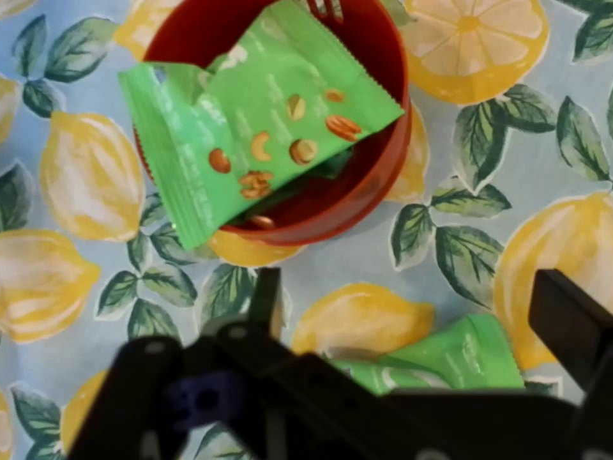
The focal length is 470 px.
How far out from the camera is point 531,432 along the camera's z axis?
8.4 cm

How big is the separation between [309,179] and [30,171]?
19.1 centimetres

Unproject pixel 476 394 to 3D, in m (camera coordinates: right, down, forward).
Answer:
(0.035, 0.034, 0.095)

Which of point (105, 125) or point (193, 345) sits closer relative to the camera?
point (193, 345)

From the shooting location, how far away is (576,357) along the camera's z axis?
13.1cm

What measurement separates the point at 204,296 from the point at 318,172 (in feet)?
0.355

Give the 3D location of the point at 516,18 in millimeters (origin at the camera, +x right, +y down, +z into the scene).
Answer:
(112, -113, 246)

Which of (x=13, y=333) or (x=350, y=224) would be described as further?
(x=13, y=333)

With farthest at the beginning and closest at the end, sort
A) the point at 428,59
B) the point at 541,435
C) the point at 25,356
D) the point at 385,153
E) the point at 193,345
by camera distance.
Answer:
the point at 25,356, the point at 428,59, the point at 385,153, the point at 193,345, the point at 541,435

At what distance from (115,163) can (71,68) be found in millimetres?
73

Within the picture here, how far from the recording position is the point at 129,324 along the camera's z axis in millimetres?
280

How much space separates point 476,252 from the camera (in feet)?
0.790

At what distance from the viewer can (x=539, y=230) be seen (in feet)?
0.769

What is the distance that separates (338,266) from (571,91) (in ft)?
0.496

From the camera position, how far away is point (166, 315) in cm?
27.5

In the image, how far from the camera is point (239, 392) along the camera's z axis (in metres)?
0.114

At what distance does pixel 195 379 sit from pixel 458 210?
0.579ft

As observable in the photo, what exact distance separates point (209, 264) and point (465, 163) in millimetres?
153

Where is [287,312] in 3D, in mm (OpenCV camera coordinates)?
(-11, 45, 258)

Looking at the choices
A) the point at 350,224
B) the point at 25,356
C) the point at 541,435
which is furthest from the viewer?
the point at 25,356

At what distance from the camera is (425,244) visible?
247 mm

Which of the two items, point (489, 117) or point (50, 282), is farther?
point (50, 282)

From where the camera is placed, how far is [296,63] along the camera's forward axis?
0.201 m
